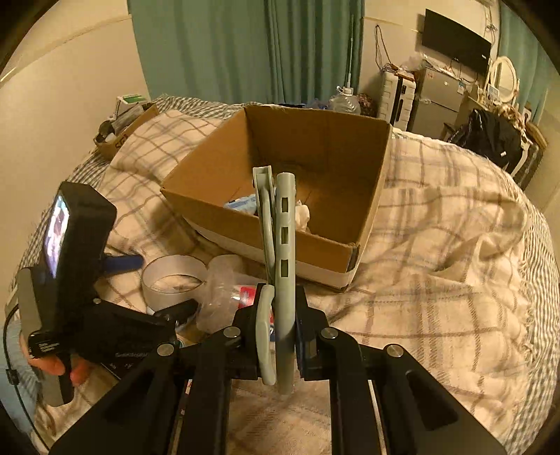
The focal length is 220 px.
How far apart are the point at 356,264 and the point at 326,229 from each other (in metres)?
0.103

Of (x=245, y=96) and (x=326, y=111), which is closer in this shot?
(x=326, y=111)

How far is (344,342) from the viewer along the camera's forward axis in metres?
0.071

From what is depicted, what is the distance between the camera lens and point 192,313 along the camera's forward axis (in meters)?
0.186

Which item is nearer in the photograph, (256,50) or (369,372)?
(369,372)

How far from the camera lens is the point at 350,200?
0.286 m

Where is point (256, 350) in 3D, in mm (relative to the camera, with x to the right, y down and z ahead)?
(-9, 44, 73)

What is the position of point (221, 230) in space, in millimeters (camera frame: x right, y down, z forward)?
(-59, -5, 212)

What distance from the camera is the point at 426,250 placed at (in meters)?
0.200

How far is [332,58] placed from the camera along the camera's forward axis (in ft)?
5.168

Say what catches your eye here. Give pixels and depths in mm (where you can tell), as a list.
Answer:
- plaid blanket [438,263]: 194 mm
- grey-green clothes hanger [285,245]

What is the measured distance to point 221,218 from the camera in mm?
193

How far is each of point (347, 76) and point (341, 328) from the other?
2.334m

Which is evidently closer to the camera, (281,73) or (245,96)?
(245,96)

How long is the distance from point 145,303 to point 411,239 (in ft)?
1.020

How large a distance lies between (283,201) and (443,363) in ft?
0.535

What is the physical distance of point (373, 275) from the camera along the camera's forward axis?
0.217 meters

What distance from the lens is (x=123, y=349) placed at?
10.5 centimetres
